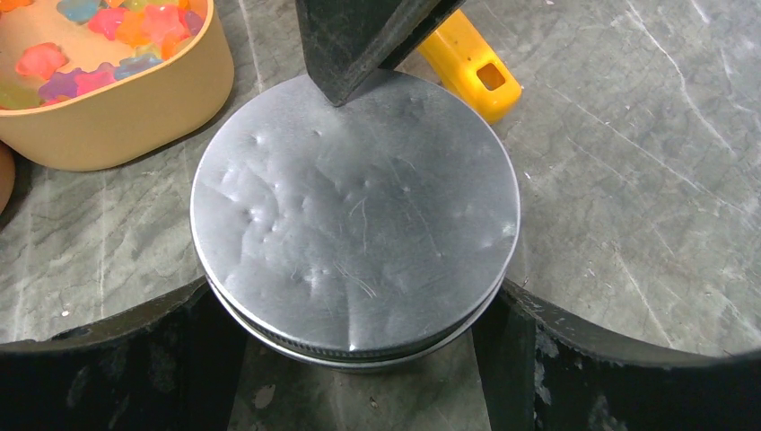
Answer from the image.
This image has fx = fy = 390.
Distance from the end of the fingers to the round metal lid at (355, 206), please.
5.9 centimetres
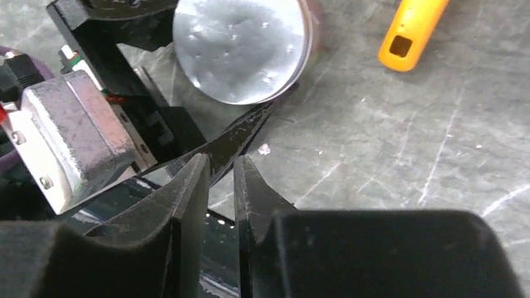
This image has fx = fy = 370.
Distance from the end of the fingers to the round metal lid at (240, 25), please.
9.1 centimetres
